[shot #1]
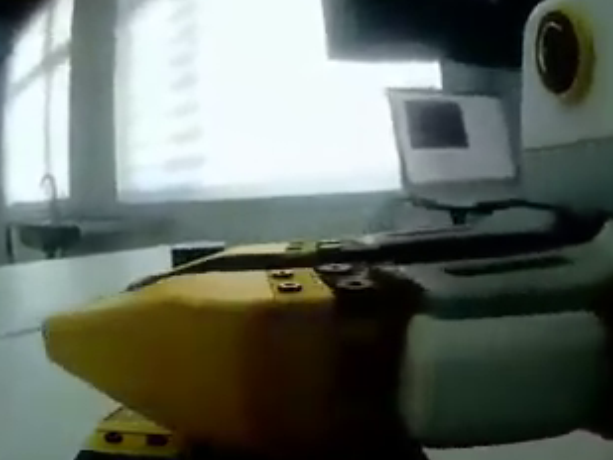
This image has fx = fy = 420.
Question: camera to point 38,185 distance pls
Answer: Around 8.8 ft.

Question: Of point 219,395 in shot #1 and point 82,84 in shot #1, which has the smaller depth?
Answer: Point 219,395 in shot #1.

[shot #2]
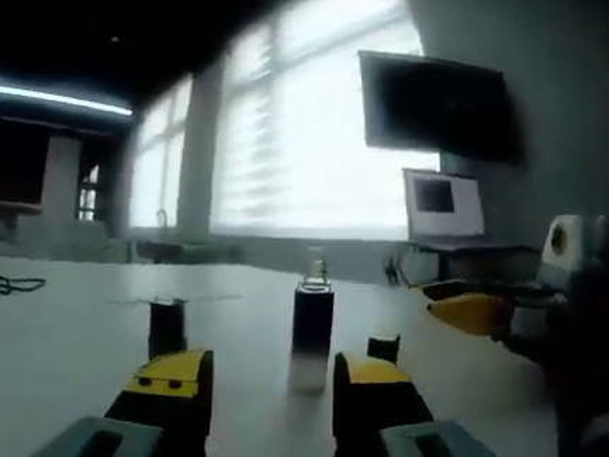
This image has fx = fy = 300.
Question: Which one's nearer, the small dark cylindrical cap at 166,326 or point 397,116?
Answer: The small dark cylindrical cap at 166,326.

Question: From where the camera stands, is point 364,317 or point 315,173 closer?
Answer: Point 364,317.

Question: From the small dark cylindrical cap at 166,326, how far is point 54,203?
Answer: Around 15.8 ft.

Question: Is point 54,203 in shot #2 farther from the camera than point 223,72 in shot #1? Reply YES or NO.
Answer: YES.

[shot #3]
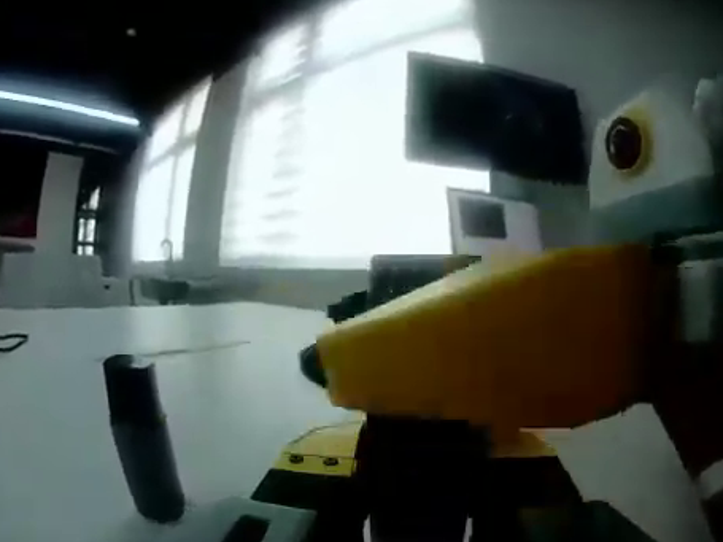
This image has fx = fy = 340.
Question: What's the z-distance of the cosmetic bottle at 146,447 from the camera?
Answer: Around 0.4 ft.

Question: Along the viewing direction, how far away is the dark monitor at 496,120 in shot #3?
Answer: Around 3.0 ft.

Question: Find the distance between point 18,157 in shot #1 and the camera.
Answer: Around 9.5 ft.

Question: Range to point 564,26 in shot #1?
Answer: Around 0.3 ft.

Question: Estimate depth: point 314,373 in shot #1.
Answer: Around 0.2 ft.

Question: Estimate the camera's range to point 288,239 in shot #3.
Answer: Around 5.7 ft.

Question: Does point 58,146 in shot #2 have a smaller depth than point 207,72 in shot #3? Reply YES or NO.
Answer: NO.

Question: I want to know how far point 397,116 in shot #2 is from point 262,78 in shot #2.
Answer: Around 5.0 ft.

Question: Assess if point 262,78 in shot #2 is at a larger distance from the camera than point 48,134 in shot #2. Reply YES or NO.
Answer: NO.

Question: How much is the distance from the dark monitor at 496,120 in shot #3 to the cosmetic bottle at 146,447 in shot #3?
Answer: Around 3.5 ft.

